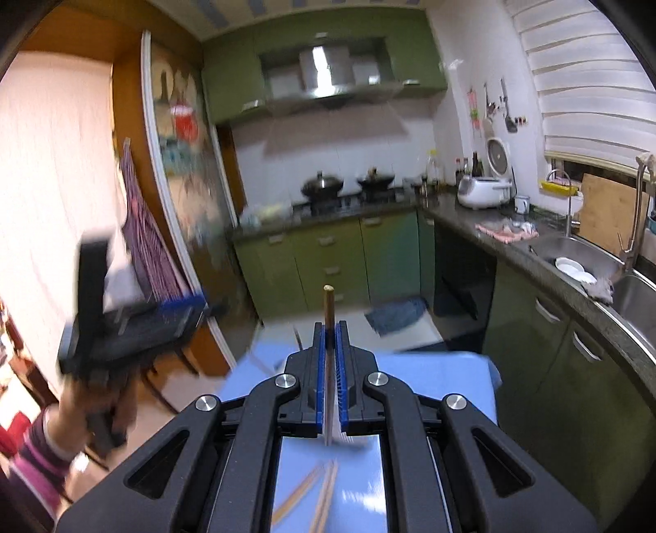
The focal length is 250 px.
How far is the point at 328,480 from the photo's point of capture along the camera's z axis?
306 millimetres

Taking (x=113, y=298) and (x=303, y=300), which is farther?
(x=303, y=300)

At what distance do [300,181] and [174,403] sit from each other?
196.6 cm

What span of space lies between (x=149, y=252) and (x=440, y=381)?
51.05 inches

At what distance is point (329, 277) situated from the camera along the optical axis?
1795 millimetres

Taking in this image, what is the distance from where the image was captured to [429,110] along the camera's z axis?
1757mm

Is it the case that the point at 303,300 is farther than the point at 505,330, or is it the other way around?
the point at 303,300

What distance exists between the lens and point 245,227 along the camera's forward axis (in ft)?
5.80

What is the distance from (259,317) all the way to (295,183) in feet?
3.75

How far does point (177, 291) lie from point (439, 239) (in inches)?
56.73

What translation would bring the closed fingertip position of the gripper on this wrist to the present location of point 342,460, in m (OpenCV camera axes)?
(0.027, 0.286, 0.211)

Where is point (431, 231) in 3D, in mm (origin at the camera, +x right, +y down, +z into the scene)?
(632, -235, 1401)

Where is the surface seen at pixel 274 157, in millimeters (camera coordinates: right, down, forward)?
(-429, -948, 1936)

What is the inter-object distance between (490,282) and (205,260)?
1413 millimetres

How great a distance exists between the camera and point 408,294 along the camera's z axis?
188.3 centimetres

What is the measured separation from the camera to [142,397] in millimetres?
1358

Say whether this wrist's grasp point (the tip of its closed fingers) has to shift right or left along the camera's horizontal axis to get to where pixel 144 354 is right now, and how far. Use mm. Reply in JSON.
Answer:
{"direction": "left", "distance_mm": 136}

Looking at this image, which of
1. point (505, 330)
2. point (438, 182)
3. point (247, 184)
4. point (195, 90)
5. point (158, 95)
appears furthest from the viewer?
point (247, 184)

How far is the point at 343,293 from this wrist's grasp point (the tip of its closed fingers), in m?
1.74

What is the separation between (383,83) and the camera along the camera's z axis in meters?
1.30

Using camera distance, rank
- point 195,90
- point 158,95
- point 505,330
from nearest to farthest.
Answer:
1. point 505,330
2. point 158,95
3. point 195,90

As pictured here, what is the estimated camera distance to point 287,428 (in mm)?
67

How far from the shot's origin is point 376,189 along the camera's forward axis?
5.693ft

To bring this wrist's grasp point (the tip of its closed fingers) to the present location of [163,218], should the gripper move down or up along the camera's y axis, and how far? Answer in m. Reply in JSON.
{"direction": "up", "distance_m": 0.291}

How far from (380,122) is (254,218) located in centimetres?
130.9

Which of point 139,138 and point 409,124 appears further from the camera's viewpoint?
point 409,124

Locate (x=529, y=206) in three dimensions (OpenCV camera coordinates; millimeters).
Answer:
(1112, -348, 1013)
